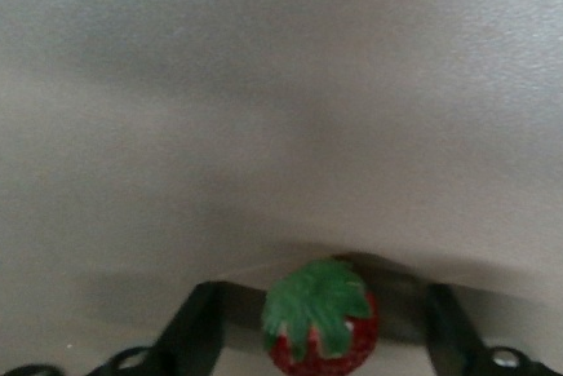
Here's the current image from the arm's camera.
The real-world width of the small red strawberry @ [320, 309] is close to 1 in.
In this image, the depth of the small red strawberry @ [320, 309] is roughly 5 in.
